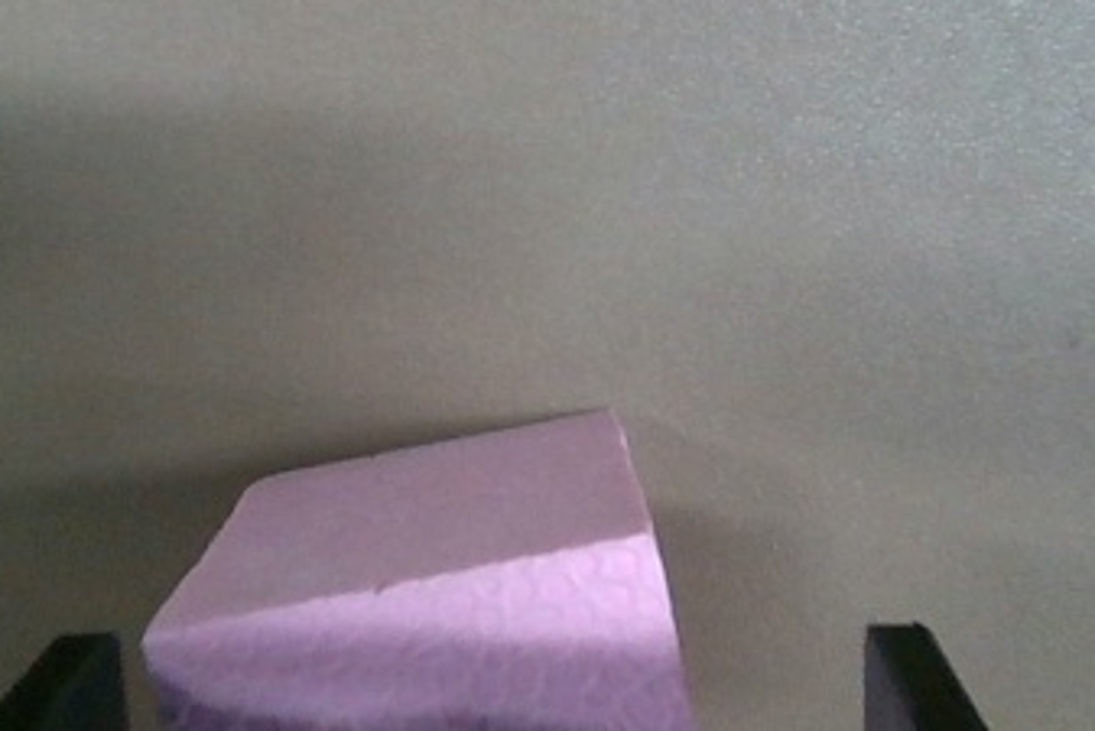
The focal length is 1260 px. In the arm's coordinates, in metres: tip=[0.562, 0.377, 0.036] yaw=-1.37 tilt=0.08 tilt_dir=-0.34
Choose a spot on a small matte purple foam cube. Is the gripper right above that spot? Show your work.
Small matte purple foam cube: pixel (420, 670)
Where the gripper would land: (498, 647)
Offset right in the picture ≈ -0.009 m
Offset up in the picture ≈ 0.005 m
Picture right, in the arm's axes = (cos(yaw), sin(yaw)) = (cos(-1.37), sin(-1.37)) = (0.199, -0.980)
Picture up, in the arm's axes = (-sin(yaw), cos(yaw)) = (0.980, 0.199)
Move = offset right * picture right + offset up * picture up = -0.009 * (0.199, -0.980) + 0.005 * (0.980, 0.199) = (0.003, 0.010) m
Goal = tip + move = (0.562, 0.377) + (0.003, 0.010) = (0.565, 0.387) m
Length of the move = sqrt(0.003^2 + 0.010^2) = 0.010 m
Lined up (within 0.02 m)? 0.010 < 0.02, so yes
